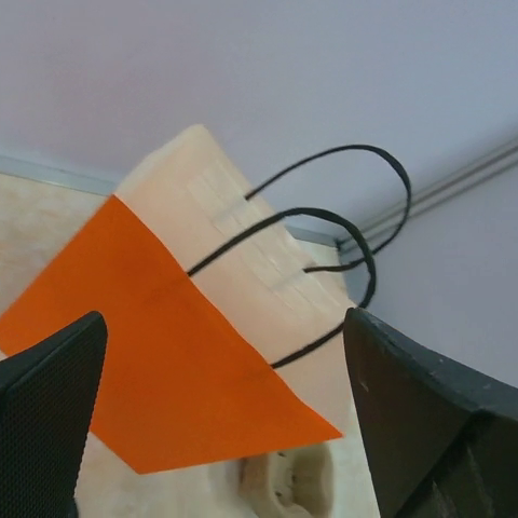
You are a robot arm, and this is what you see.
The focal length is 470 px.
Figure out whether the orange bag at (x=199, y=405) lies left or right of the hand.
left
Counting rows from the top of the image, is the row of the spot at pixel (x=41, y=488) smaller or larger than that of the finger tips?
larger
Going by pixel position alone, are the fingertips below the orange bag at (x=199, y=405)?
no
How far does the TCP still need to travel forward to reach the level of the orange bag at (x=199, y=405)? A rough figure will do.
6cm
